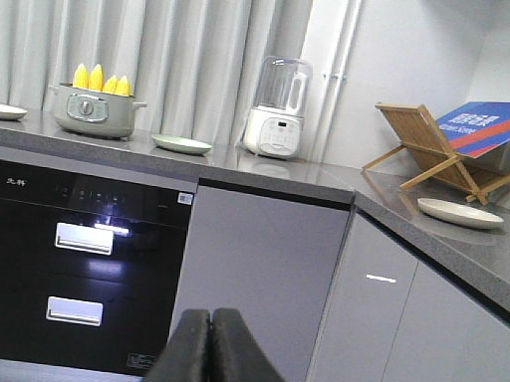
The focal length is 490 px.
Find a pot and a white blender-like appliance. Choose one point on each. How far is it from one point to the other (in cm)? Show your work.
Pot: at (88, 111), depth ≈ 143.9 cm
White blender-like appliance: at (276, 114), depth ≈ 179.8 cm
Gap in the image plane ≈ 59.9 cm
Depth gap = 179.8 - 143.9 = 35.9 cm
Total distance = √(gap in the image plane² + depth gap²) = √(59.9² + 35.9²) = 69.8 cm
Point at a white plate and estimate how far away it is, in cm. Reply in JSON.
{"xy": [453, 213], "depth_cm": 117.0}
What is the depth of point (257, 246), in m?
1.475
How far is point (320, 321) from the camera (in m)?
1.556
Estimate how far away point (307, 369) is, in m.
1.607
